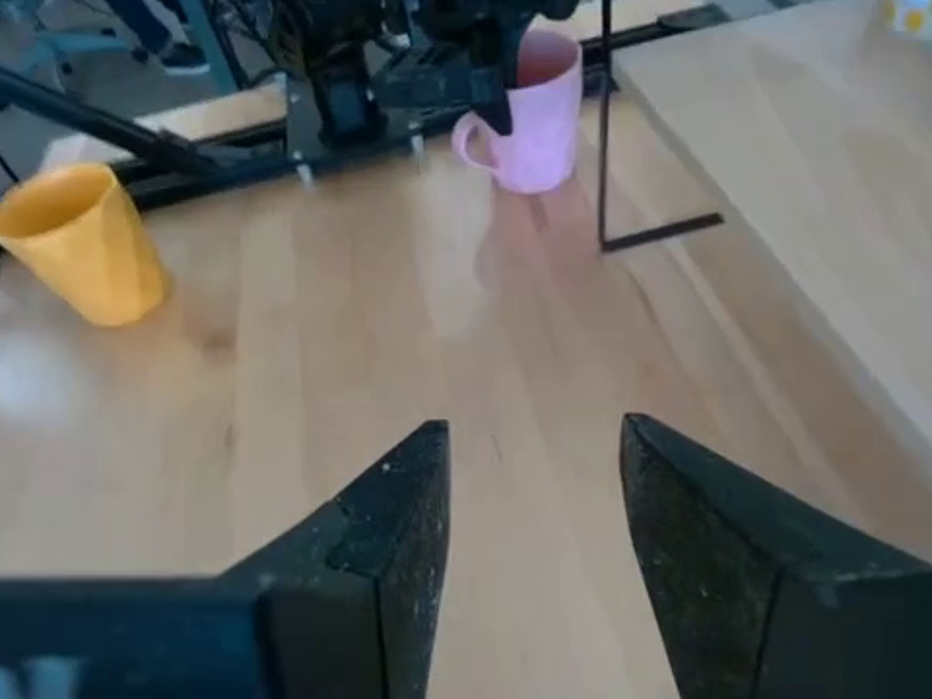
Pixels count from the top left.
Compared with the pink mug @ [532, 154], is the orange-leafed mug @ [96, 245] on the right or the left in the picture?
left
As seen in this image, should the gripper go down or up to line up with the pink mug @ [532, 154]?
up
